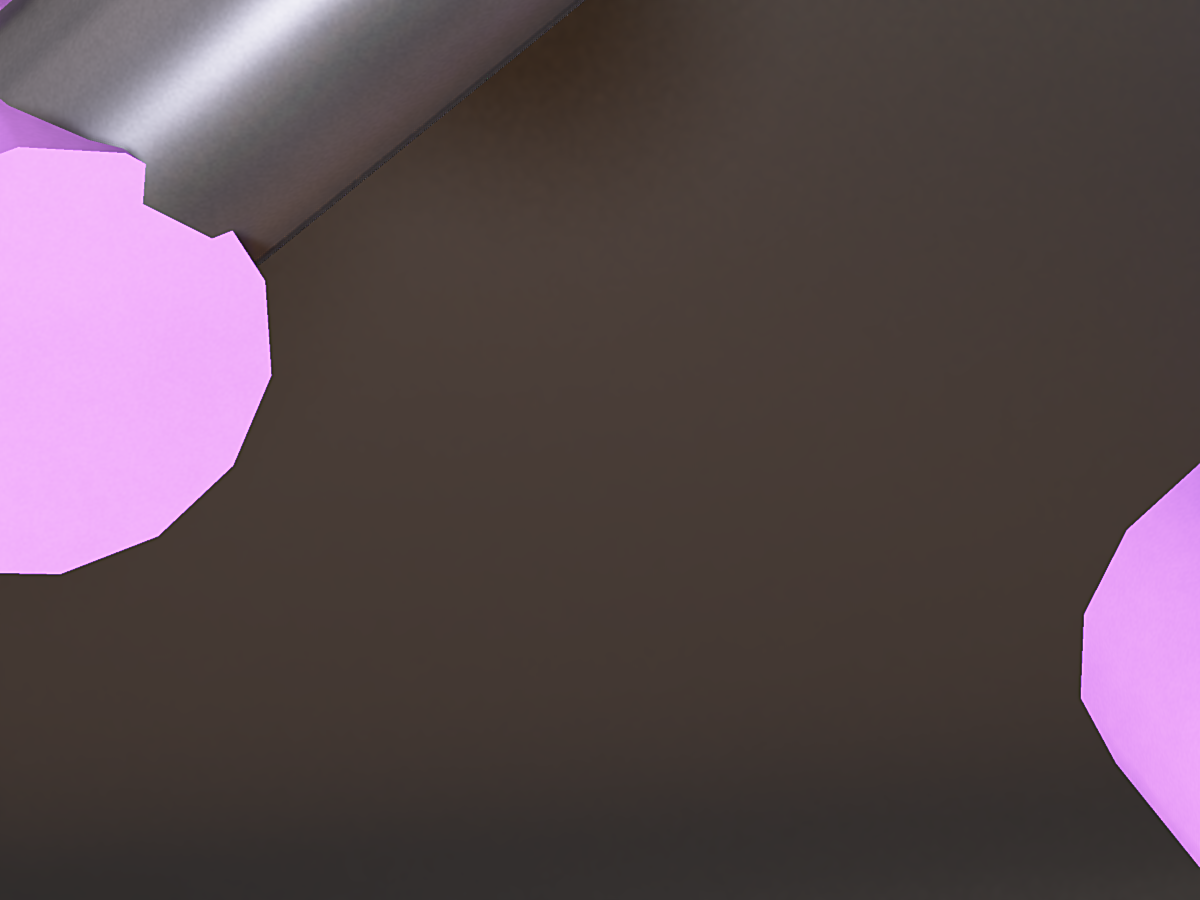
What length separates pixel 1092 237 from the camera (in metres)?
0.76

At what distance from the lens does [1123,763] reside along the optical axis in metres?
0.65

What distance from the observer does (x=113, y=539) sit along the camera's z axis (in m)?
0.60

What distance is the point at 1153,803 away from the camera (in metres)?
0.64

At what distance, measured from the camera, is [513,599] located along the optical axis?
842 mm

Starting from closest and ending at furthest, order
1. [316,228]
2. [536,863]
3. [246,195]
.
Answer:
1. [246,195]
2. [316,228]
3. [536,863]

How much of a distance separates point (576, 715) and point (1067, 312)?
0.483 ft

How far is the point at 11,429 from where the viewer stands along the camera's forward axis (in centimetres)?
59.0

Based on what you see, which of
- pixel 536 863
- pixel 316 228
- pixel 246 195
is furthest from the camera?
pixel 536 863

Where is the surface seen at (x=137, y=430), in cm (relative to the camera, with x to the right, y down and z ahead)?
(-6.6, -0.3, 59.7)

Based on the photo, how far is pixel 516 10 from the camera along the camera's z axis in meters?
0.57

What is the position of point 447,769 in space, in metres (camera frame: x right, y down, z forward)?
(-0.032, 0.067, 0.873)

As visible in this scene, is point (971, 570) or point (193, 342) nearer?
point (193, 342)

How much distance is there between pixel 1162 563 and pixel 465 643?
0.834ft

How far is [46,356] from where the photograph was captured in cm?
58.7

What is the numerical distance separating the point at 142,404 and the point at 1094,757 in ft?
0.98

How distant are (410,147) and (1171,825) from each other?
0.738 feet

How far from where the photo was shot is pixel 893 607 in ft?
2.70

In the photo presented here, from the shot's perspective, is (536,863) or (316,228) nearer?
(316,228)

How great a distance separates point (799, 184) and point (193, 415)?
0.660 ft

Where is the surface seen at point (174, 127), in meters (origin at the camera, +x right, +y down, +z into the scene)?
(-0.059, -0.044, 0.575)

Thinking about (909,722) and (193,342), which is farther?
(909,722)

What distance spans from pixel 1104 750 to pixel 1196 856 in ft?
0.69
